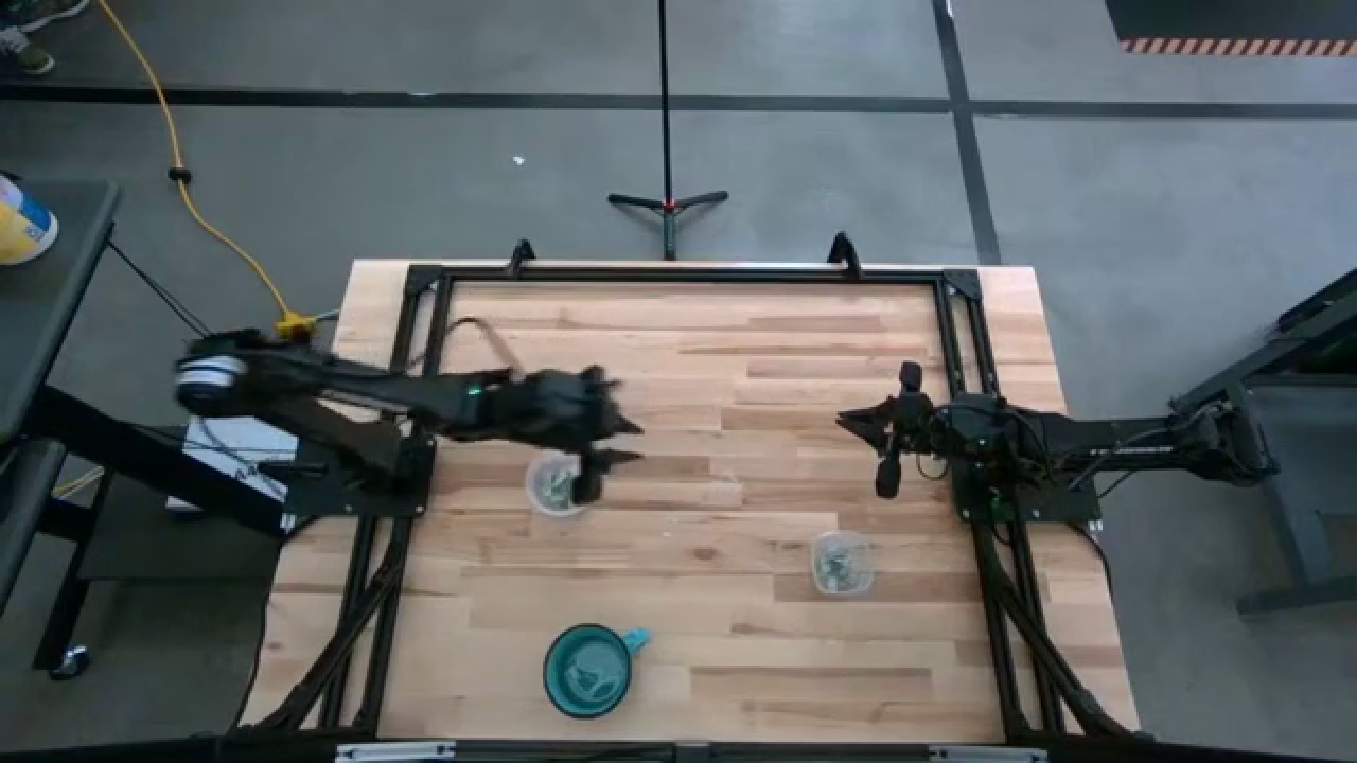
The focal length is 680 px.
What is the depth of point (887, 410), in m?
0.931
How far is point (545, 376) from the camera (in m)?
0.767
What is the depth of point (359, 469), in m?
0.892
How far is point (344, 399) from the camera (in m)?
0.721
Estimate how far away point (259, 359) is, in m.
0.726
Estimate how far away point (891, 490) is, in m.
0.892
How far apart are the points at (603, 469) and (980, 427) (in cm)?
46.4
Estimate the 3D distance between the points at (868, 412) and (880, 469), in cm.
9.5
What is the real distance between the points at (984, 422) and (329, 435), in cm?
79.3
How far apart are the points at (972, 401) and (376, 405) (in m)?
0.691
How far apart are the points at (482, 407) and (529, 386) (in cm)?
7.3
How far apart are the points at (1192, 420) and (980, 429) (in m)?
0.258
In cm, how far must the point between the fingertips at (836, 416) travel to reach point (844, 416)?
1.2
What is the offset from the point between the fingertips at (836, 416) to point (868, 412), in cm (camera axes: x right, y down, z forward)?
3.9, -0.7, -2.4
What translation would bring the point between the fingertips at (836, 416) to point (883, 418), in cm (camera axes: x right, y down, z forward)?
6.1, 0.2, -2.1
